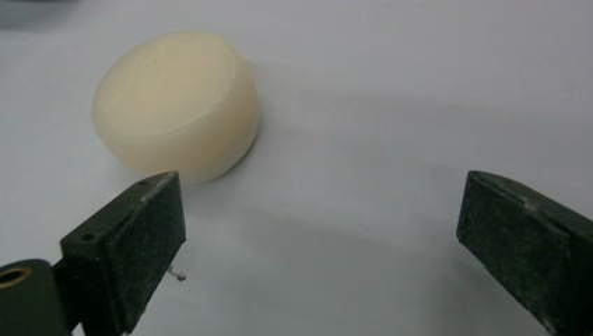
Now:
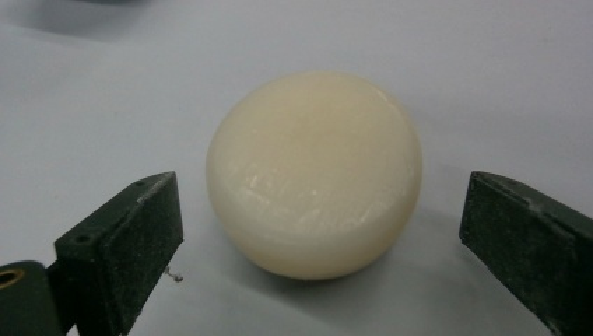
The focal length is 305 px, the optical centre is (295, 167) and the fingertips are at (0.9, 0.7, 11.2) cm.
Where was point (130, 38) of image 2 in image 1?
[63, 30]
